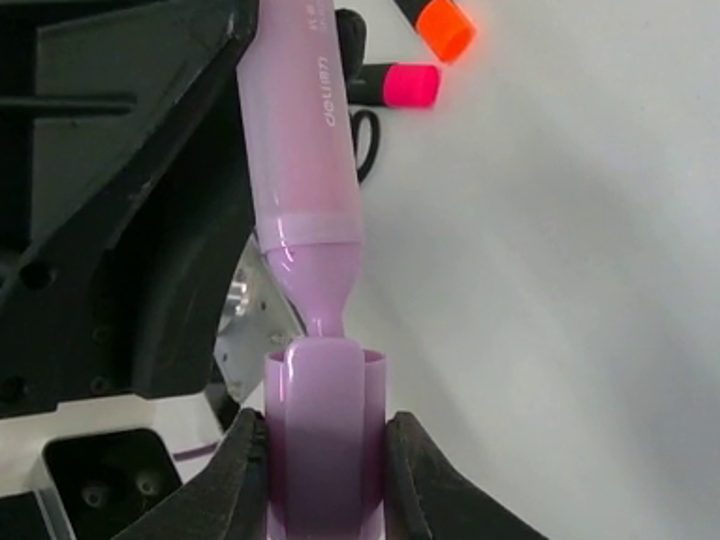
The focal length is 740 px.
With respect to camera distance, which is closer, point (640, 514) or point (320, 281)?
point (320, 281)

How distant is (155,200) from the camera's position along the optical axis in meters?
0.204

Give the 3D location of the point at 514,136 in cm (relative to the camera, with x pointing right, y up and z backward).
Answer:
(8.4, 7.3, -41.3)

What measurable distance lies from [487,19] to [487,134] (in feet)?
0.223

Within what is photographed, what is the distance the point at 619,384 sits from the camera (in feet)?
1.159

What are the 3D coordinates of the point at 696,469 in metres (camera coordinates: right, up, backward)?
(0.148, -0.088, -0.324)

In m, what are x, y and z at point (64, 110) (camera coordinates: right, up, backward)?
(-0.068, 0.037, -0.170)

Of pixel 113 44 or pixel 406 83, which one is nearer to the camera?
pixel 113 44

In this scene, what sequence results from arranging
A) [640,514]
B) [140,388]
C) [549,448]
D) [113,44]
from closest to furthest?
[113,44], [140,388], [640,514], [549,448]

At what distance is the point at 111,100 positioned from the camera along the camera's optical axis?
0.161 meters

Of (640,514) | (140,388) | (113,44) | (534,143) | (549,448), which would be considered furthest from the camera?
(534,143)

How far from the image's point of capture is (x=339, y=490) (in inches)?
5.31

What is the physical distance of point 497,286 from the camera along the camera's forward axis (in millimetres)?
410

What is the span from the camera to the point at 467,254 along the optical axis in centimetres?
42.7

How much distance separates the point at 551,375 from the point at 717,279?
93 millimetres

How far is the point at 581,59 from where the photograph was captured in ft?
1.276

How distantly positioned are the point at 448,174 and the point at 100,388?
28.1cm

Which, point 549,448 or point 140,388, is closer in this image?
point 140,388

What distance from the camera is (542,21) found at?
16.10 inches

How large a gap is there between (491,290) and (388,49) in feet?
0.598

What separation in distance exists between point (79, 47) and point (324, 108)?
0.065 meters

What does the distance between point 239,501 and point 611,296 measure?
11.88 inches

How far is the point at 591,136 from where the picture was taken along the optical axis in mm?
380
